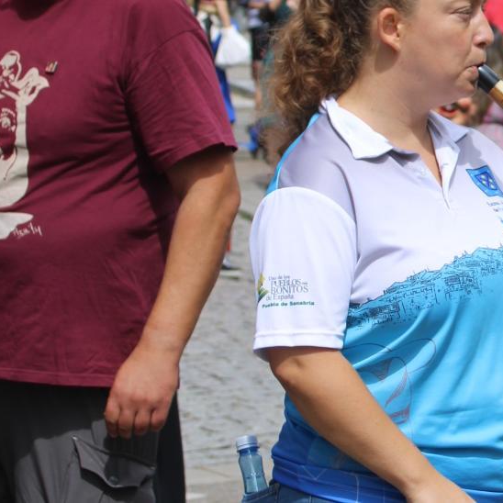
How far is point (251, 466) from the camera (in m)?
5.255
